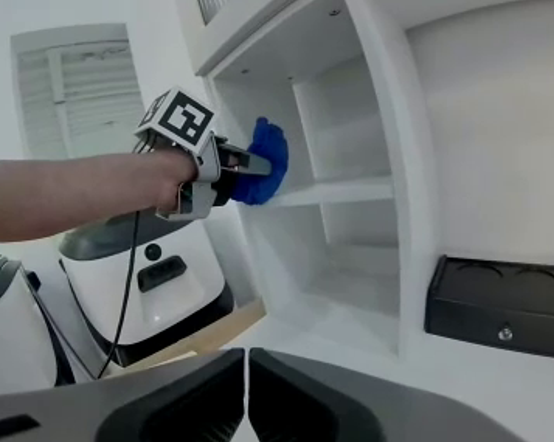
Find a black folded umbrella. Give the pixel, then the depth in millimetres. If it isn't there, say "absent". absent
How far would I have to move to get from the cloth at x=275, y=145 to the point at x=317, y=208 in a straight line? If it isn't there, say "absent". 243 mm
is the point at x=312, y=98 further away than 300 mm from cam
Answer yes or no. yes
